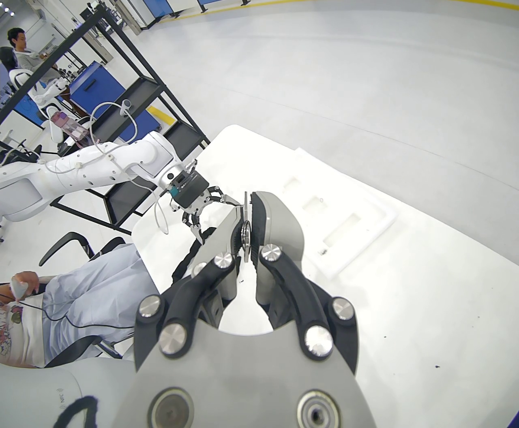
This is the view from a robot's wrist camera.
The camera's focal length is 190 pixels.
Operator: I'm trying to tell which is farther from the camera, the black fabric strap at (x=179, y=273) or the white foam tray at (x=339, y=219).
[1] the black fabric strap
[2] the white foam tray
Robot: [1]
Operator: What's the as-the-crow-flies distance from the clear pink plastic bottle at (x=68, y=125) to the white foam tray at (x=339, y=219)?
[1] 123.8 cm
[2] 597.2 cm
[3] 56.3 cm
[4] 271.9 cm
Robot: [1]
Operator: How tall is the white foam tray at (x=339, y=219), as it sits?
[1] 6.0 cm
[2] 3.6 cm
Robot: [2]
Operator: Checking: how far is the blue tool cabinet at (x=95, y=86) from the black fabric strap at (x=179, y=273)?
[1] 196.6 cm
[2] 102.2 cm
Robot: [1]
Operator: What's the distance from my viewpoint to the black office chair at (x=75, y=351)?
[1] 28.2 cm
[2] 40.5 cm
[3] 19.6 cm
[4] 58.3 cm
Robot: [4]
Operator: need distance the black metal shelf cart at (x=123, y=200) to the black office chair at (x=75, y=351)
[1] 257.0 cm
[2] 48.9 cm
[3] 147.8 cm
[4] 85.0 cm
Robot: [4]
